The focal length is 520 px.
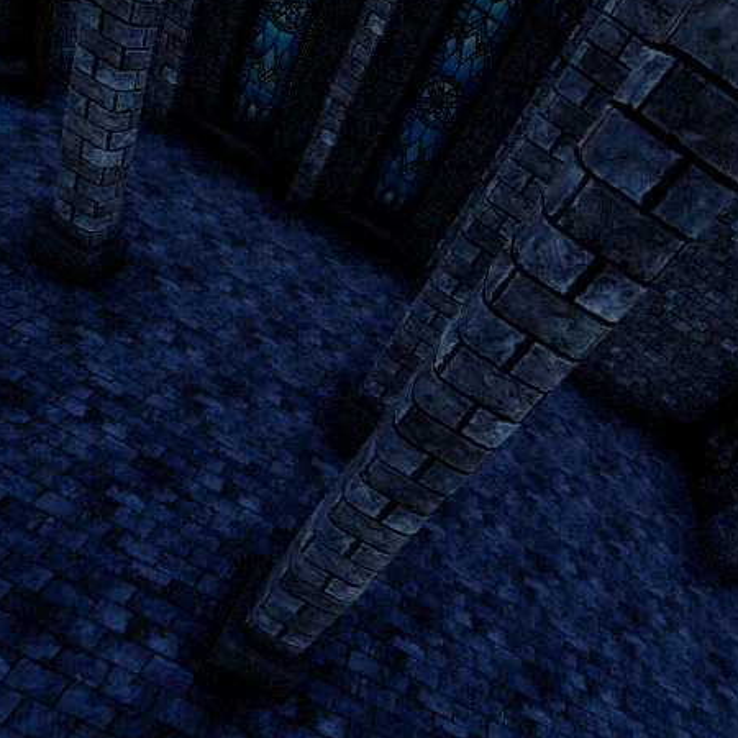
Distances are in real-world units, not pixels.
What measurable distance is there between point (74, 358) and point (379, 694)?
4.51m

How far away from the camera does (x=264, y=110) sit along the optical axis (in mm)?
10100

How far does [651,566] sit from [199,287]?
307 inches

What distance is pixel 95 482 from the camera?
4.89 metres

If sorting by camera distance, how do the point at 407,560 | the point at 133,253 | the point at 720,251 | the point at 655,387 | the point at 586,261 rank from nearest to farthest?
the point at 586,261 → the point at 407,560 → the point at 133,253 → the point at 720,251 → the point at 655,387

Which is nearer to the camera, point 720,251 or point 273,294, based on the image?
point 273,294

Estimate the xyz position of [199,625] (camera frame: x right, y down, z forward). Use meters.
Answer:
(-1.38, 2.11, 4.41)

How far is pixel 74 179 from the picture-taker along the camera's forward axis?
19.0ft

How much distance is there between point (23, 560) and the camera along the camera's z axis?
422 centimetres

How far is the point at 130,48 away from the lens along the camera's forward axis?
5.01 meters

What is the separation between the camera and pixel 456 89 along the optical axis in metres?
9.01

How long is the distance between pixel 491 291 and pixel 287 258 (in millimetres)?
7424

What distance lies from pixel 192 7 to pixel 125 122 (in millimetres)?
5018

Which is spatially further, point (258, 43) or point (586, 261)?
point (258, 43)

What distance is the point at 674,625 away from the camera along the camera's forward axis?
696 centimetres

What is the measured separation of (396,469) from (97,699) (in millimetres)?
2928

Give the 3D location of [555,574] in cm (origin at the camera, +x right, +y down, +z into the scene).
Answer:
(242, 266, 663)

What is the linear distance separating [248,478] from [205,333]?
220cm

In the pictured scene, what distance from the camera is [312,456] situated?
6.23 metres

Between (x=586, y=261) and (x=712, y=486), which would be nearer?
(x=586, y=261)

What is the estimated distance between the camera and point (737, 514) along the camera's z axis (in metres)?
8.28

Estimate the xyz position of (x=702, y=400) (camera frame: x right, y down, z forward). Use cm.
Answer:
(684, 65, 1030)

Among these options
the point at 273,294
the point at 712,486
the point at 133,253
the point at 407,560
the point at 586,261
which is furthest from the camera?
the point at 712,486
